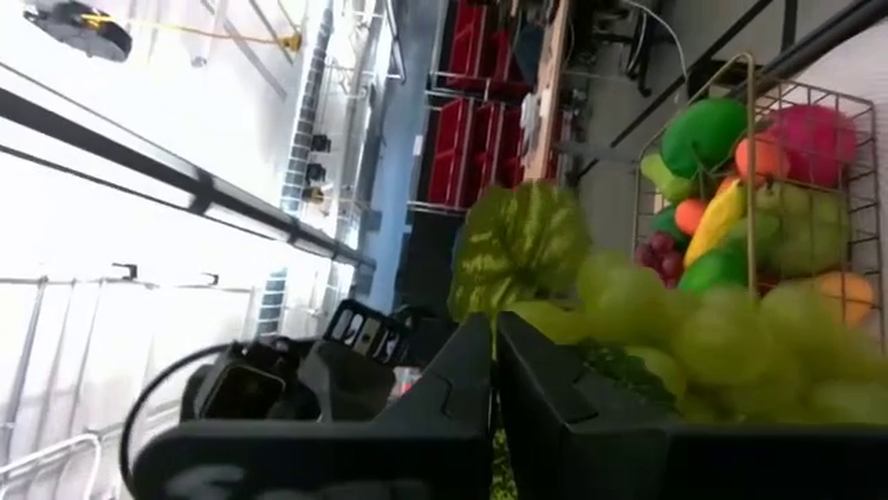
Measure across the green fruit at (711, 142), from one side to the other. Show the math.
Actual span ≈ 6.1 cm
Edge pixels: (682, 114), (728, 159)
Apparent span = √((728 − 682)² + (159 − 114)²) = 64 px
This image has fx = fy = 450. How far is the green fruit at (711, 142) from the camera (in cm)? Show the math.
Distance from the camera = focal length × actual span ÷ apparent span = 450 × 6.1 ÷ 64 = 42.9 cm
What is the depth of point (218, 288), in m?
3.599
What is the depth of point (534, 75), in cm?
312.1
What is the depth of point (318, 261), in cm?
460.6
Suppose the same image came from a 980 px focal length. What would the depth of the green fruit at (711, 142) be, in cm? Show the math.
Distance from the camera = focal length × actual span ÷ apparent span = 980 × 6.1 ÷ 64 = 93.4 cm
